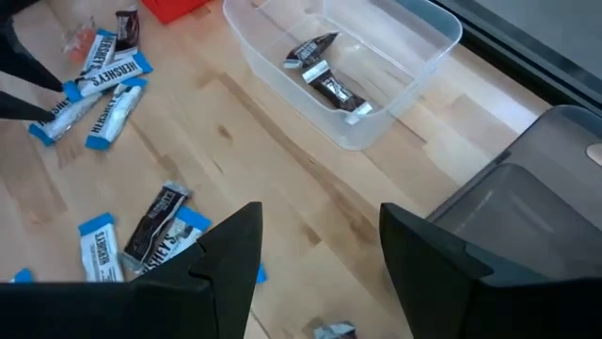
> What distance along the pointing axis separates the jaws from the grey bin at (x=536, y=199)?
15.3 cm.
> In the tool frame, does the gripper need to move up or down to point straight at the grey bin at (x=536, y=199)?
Down.
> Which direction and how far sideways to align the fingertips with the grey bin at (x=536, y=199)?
Right by 20.5 cm.
